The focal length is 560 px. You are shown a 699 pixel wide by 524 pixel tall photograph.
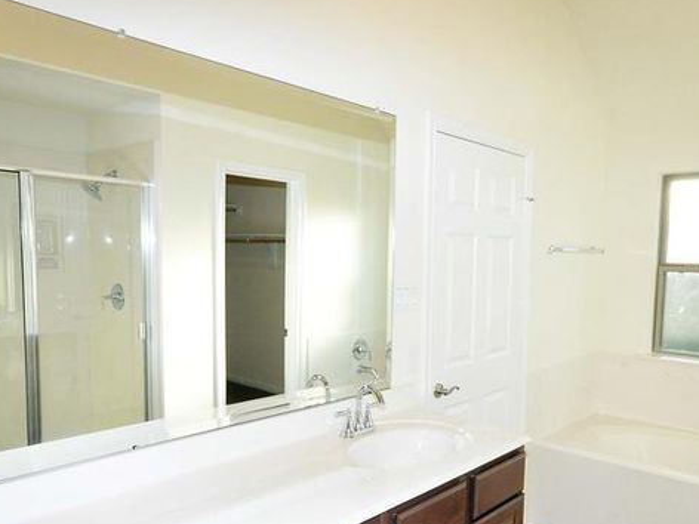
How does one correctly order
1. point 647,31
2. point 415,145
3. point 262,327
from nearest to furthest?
point 262,327
point 415,145
point 647,31

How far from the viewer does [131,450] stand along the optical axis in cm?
142

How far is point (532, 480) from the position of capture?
3057mm

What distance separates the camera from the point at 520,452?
1.88 meters

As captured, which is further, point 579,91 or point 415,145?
point 579,91

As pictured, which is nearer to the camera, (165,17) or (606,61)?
(165,17)

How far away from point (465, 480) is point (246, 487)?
2.18 ft

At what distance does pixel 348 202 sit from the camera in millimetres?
2100

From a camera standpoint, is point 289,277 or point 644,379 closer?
point 289,277

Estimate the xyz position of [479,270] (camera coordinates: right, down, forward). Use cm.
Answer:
(61, 4, 260)

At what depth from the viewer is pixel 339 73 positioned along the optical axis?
197 cm

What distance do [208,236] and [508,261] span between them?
65.0 inches

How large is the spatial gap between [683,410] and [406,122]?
8.65 ft

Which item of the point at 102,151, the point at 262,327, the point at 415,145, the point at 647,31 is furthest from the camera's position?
the point at 647,31

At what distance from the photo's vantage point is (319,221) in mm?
2029

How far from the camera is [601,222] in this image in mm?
3705

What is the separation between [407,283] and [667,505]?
1.75 m

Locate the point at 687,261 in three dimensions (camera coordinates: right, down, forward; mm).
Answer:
(2153, 1, 3476)

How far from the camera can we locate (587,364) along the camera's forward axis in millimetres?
3683

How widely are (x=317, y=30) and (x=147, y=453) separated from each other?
4.62ft

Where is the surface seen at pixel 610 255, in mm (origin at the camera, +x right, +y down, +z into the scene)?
(1773, -38, 3722)

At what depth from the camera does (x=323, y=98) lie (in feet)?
6.36

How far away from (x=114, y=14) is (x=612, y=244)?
3.33 m
